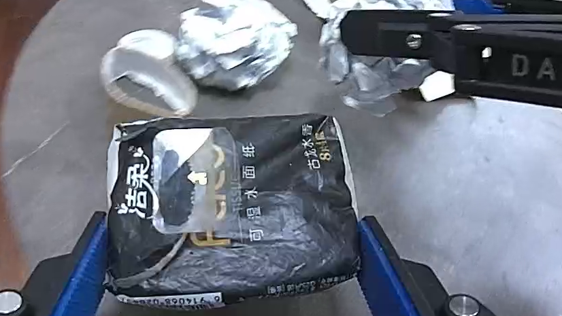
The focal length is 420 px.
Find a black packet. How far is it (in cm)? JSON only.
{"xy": [269, 179], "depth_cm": 11.3}
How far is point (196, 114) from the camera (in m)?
0.207
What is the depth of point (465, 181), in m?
0.195
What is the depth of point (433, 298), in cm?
7.7
